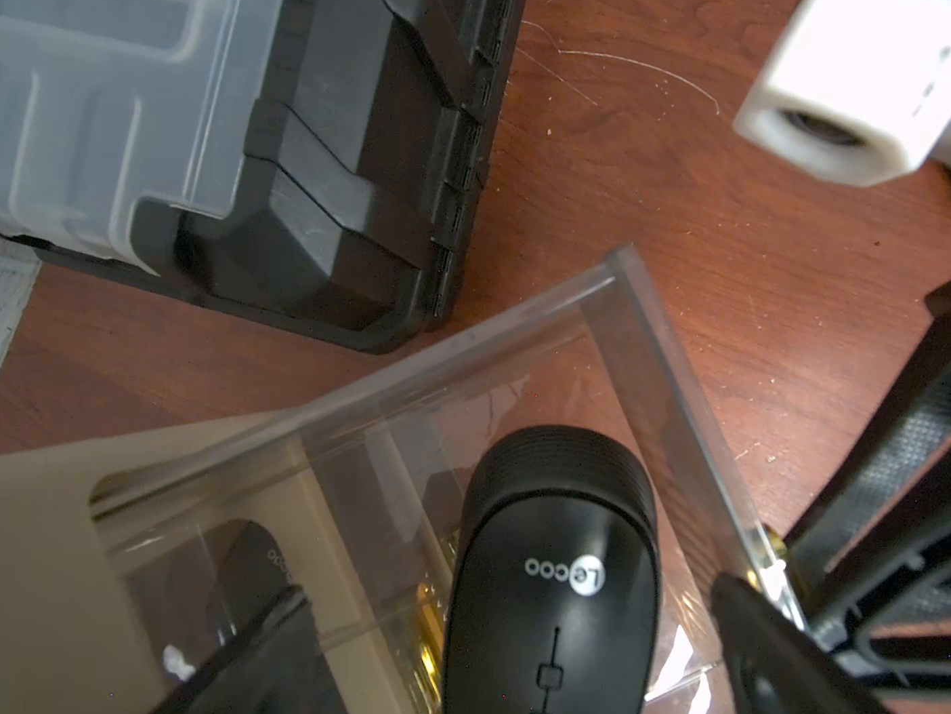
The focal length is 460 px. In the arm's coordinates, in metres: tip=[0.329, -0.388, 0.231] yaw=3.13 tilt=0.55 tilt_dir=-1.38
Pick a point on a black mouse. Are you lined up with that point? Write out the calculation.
Black mouse: at (590, 643)
Going straight down, the gripper lands at: (558, 441)
Gap right in the image ≈ 0.015 m
Gap up in the image ≈ -0.020 m
Image right, in the arm's axes = (cos(yaw), sin(yaw)) = (cos(3.13), sin(3.13)) = (-1.000, 0.012)
Image up, in the arm's axes = (-sin(yaw), cos(yaw)) = (-0.012, -1.000)
Move = gap right × image right + gap up × image up = 0.015 × (-1.000, 0.012) + (-0.020) × (-0.012, -1.000) = (-0.015, 0.020) m
New position = tip + move = (0.329, -0.388) + (-0.015, 0.020) = (0.314, -0.368) m
Distance to move = √((-0.015)² + 0.020²) = 0.025 m
Lined up (within 0.02 m)? 0.025 ≥ 0.02, so no
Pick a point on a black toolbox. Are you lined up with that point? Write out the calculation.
Black toolbox: at (333, 253)
Going straight down, the gripper lands at: (558, 441)
Gap right in the image ≈ -0.069 m
Gap up in the image ≈ 0.082 m
Image right, in the arm's axes = (cos(yaw), sin(yaw)) = (cos(3.13), sin(3.13)) = (-1.000, 0.012)
Image up, in the arm's axes = (-sin(yaw), cos(yaw)) = (-0.012, -1.000)
Move = gap right × image right + gap up × image up = -0.069 × (-1.000, 0.012) + 0.082 × (-0.012, -1.000) = (0.068, -0.083) m
New position = tip + move = (0.329, -0.388) + (0.068, -0.083) = (0.397, -0.471) m
Distance to move = √(0.068² + (-0.083)²) = 0.107 m
Lined up (within 0.02 m)? 0.107 ≥ 0.02, so no
